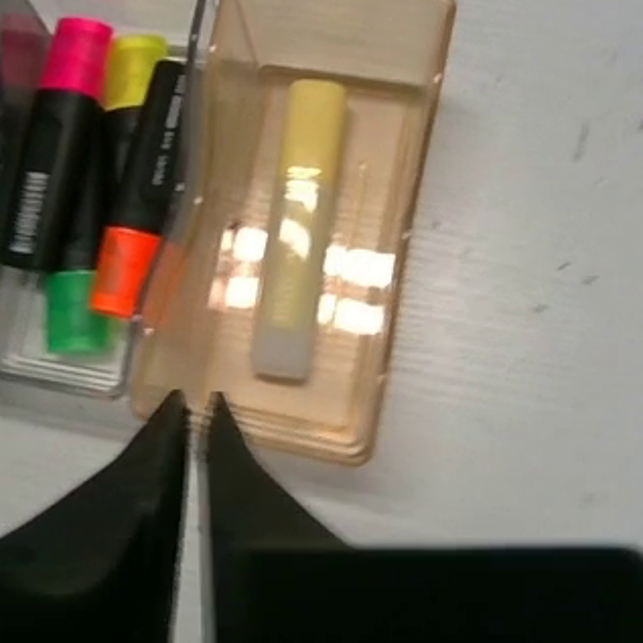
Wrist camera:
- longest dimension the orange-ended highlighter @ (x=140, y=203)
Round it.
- About 4 inches
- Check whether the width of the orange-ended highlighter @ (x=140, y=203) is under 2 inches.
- Yep
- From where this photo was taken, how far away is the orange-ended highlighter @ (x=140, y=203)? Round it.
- About 12 inches
